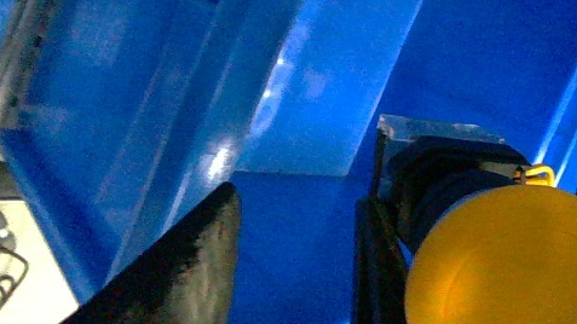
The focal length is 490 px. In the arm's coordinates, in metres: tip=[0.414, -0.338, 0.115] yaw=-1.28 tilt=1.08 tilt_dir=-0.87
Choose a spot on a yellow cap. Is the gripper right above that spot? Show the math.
Yellow cap: pixel (520, 282)
Where the gripper would land: (200, 148)
Gap right in the picture: about -0.018 m, ignoring height (the point only appears right of the landing spot because of the viewpoint)
Gap up in the picture: about -0.003 m
Picture right, in the arm's axes = (cos(yaw), sin(yaw)) = (cos(-1.28), sin(-1.28)) = (0.287, -0.958)
Picture up, in the arm's axes = (-sin(yaw), cos(yaw)) = (0.958, 0.287)
Move = gap right * picture right + gap up * picture up = -0.018 * (0.287, -0.958) + (-0.003) * (0.958, 0.287) = (-0.008, 0.016) m
New position = tip + move = (0.414, -0.338) + (-0.008, 0.016) = (0.406, -0.322) m
Length of the move = sqrt((-0.008)^2 + 0.016^2) = 0.018 m
Lined up (within 0.02 m)? 0.018 < 0.02, so yes
